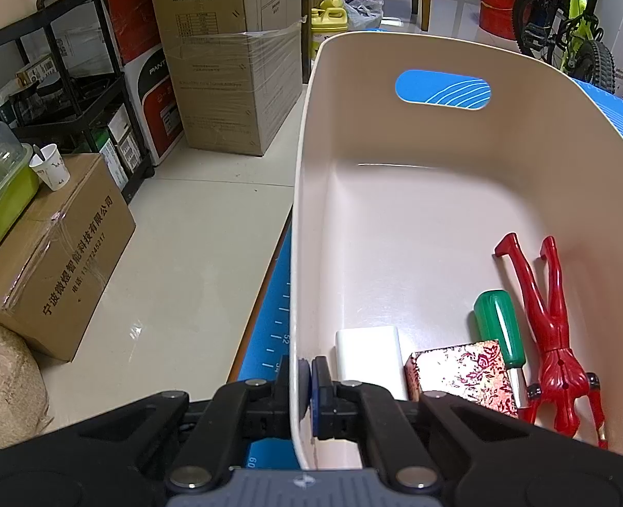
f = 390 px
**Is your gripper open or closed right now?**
It is nearly closed, with its fingertips close together on either side of the bin's wall.

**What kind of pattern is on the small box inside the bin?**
A red floral-looking pattern on a pale background

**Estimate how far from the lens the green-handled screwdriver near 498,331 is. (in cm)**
20.1 cm

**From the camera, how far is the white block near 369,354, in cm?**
19.2 cm

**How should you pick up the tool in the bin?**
Grip it around its thick green handle rather than its thin metal shaft.

